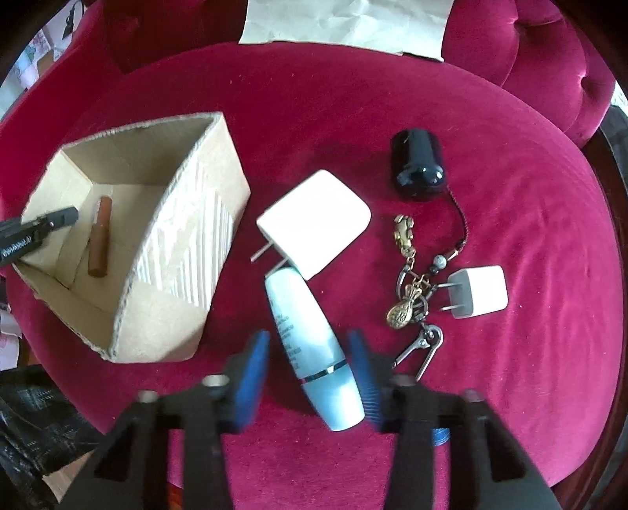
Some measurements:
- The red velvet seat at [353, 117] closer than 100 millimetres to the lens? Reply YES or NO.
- NO
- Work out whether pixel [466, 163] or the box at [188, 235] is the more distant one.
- pixel [466, 163]
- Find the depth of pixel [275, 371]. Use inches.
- 5.0 inches
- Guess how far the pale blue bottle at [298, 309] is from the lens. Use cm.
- 11.5 centimetres
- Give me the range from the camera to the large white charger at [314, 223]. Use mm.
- 124 millimetres
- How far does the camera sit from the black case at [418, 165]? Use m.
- 0.122 metres
